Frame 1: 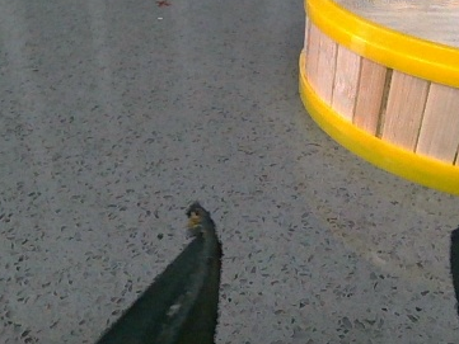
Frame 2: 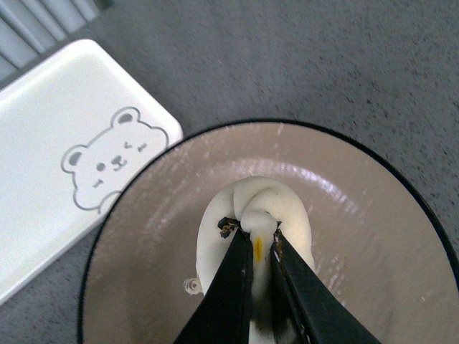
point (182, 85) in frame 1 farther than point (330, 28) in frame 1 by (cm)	8.0
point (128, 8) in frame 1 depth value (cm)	43.7
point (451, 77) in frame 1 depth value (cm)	19.2
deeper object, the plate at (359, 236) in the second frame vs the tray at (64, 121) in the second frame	tray
